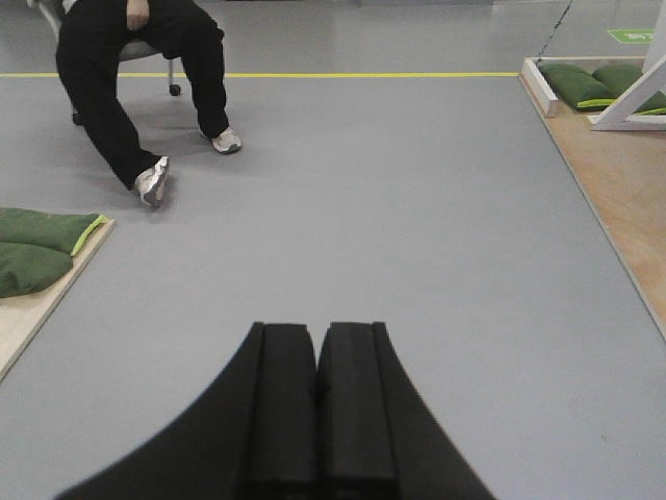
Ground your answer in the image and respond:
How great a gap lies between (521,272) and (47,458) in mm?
1221

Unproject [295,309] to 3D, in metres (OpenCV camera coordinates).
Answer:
(-0.069, 0.220, 1.346)

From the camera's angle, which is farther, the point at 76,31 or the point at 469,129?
the point at 469,129

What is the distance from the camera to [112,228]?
5.553ft

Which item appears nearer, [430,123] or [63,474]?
[63,474]

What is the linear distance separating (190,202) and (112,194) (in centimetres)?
31.3

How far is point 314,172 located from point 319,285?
0.634 metres

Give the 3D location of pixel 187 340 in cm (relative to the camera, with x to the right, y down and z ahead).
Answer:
(-33.1, 28.3, 127.7)

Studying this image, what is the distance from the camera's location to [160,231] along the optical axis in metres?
1.667

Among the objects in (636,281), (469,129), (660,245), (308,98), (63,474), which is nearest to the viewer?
(63,474)

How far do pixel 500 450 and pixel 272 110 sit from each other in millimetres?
1806

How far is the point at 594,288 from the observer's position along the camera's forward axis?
1359 mm

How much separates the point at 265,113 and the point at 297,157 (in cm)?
47.2

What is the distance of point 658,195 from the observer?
1668mm

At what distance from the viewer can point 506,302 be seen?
133.2 cm

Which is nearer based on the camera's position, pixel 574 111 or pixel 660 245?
pixel 660 245

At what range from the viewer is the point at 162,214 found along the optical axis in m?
1.749

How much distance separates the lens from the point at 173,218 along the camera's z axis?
5.668 ft

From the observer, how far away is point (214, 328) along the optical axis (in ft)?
4.273

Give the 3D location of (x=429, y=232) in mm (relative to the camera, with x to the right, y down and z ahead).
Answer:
(335, 21, 1591)

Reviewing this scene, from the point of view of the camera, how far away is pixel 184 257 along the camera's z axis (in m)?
1.551

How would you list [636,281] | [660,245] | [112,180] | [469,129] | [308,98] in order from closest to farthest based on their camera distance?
[636,281]
[660,245]
[112,180]
[469,129]
[308,98]

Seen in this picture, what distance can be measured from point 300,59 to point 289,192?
1439 mm
